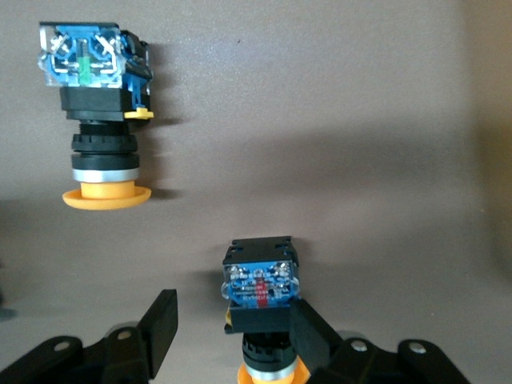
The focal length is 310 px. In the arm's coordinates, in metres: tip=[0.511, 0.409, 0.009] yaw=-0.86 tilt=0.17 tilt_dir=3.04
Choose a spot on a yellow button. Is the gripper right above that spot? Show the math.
Yellow button: pixel (259, 296)
Where the gripper would land: (237, 305)
Offset right in the picture ≈ 0.014 m
Offset up in the picture ≈ 0.017 m
Picture right, in the arm's axes = (cos(yaw), sin(yaw)) = (cos(-0.86), sin(-0.86)) = (0.652, -0.758)
Picture up, in the arm's axes = (-sin(yaw), cos(yaw)) = (0.758, 0.652)
Move = offset right · picture right + offset up · picture up = 0.014 · (0.652, -0.758) + 0.017 · (0.758, 0.652) = (0.022, 0.000) m
Target = tip + move = (0.511, 0.409) + (0.022, 0.000) = (0.533, 0.409) m
Length of the move = √(0.022² + 0.000²) = 0.022 m
Lined up (within 0.02 m)? 0.022 ≥ 0.02, so no
